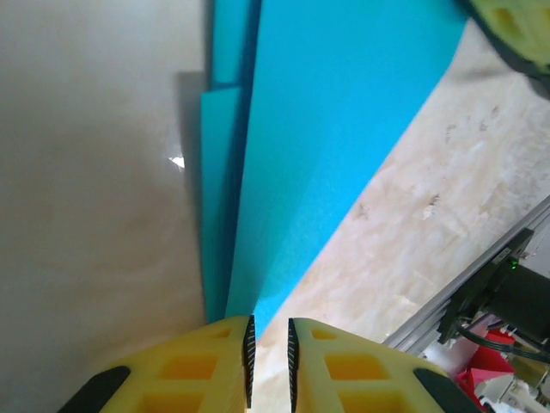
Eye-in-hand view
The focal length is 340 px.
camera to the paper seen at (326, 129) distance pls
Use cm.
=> 8.9
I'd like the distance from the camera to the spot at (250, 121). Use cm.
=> 7.2
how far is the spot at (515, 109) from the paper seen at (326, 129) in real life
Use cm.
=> 15.7
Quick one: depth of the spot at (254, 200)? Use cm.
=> 8.2
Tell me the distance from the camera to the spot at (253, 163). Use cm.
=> 7.8
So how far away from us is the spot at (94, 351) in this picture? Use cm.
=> 7.3
